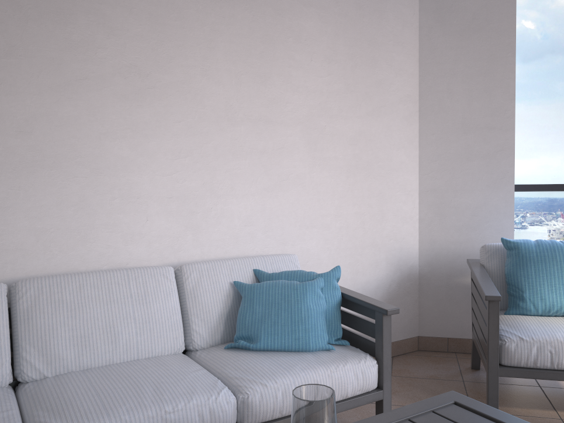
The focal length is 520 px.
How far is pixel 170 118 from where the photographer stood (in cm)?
251

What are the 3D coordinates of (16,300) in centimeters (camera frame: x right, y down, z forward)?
(-103, 34, 202)

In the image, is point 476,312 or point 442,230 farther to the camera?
point 442,230

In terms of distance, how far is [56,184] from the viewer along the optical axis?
88.9 inches

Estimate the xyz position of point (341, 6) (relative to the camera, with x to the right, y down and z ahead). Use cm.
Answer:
(34, -120, 302)

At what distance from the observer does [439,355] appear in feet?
11.0

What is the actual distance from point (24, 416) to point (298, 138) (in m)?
1.86

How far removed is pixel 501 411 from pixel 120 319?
4.78 feet

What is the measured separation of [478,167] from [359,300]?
1513 mm

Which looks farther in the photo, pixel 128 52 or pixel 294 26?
pixel 294 26

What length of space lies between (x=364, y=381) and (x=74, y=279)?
4.14 ft

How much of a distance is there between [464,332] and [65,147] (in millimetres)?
2639

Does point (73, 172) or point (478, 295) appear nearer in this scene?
point (73, 172)

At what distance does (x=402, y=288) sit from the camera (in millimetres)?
3364

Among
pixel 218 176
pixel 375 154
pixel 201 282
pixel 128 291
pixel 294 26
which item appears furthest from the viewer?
pixel 375 154

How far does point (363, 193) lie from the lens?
10.4ft

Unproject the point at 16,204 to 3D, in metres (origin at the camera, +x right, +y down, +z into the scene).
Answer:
(-1.11, -0.03, 2.18)

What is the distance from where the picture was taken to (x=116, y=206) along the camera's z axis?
2396mm

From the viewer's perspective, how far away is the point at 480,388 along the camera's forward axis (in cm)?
281

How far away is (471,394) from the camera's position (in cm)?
275

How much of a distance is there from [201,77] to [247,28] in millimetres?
387

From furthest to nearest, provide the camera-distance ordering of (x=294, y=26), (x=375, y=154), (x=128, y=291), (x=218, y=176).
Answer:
1. (x=375, y=154)
2. (x=294, y=26)
3. (x=218, y=176)
4. (x=128, y=291)

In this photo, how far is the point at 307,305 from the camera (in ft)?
7.43
